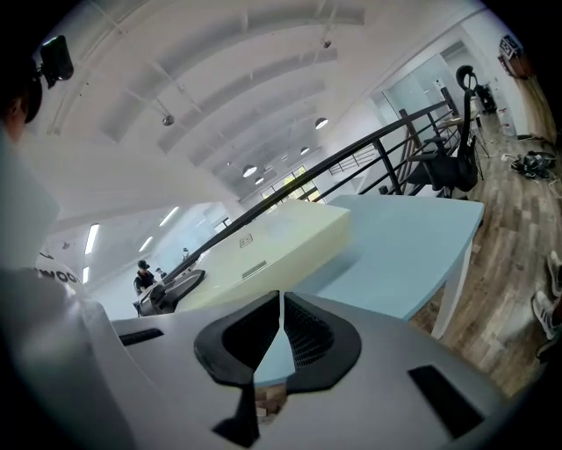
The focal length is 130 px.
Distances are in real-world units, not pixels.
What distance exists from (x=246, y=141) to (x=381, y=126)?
4.565 meters

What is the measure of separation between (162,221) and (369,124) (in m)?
8.179

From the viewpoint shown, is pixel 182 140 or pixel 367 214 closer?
pixel 367 214

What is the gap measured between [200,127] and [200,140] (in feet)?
1.417

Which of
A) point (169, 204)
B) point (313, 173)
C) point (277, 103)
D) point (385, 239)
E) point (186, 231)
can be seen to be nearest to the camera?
point (385, 239)

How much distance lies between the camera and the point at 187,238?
4.830 m

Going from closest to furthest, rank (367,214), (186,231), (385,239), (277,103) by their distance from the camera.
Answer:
(385,239) → (367,214) → (277,103) → (186,231)

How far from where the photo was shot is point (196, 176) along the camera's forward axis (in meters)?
3.572

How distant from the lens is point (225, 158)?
4.238 meters

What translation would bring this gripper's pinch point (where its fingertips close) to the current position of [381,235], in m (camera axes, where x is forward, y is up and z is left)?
(0.205, 0.031, -0.277)

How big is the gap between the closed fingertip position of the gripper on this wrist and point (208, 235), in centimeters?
599.3

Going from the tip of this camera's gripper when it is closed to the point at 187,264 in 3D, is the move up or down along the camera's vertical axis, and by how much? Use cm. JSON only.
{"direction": "down", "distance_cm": 29.1}

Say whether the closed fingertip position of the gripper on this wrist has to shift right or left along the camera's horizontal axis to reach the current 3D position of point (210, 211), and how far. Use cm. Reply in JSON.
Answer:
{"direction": "left", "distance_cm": 313.3}

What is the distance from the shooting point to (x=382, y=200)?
1.518ft

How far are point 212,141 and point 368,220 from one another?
440.2 cm

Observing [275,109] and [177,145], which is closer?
[177,145]

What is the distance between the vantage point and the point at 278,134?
456.8 cm

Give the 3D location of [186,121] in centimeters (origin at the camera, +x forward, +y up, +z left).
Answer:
(218.7, 242.1, 219.6)

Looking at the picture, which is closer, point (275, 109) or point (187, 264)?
point (187, 264)

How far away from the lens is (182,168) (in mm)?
2956

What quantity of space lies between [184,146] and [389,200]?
433.9 cm

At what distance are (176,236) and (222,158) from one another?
11.912ft

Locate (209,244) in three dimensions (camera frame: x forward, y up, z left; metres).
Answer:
(1.007, -0.147, 0.595)

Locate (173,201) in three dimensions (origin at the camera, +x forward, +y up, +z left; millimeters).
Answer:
(2459, 561, 2422)

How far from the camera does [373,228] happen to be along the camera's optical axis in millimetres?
359

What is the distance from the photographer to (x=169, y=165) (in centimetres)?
249.8

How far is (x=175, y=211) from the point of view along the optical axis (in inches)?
164.64
